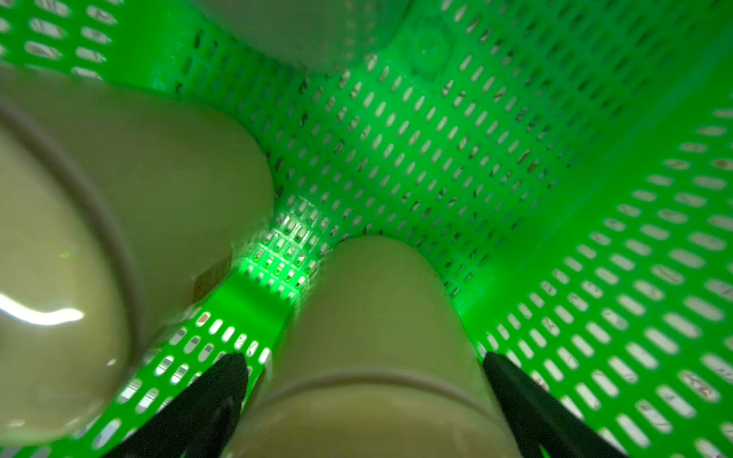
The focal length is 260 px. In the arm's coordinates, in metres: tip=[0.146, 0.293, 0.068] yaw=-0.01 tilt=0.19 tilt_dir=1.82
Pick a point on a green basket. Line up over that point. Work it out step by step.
Green basket: pixel (525, 142)
Where the gripper would land: (369, 292)
Error right in the picture: about 0.072 m
Error up in the picture: about 0.078 m
Picture right, in the arm's axes = (cos(yaw), sin(yaw)) = (cos(-0.01), sin(-0.01)) = (1.000, -0.010)
Picture up, in the arm's axes = (-sin(yaw), cos(yaw)) = (0.010, 1.000)
Move = error right * picture right + error up * picture up = 0.072 * (1.000, -0.010) + 0.078 * (0.010, 1.000) = (0.073, 0.077) m
Goal = tip + move = (0.146, 0.293) + (0.073, 0.077) = (0.219, 0.370) m
Length of the move = sqrt(0.073^2 + 0.077^2) = 0.106 m
Lined up before the move (within 0.02 m)? 0.106 >= 0.02, so no
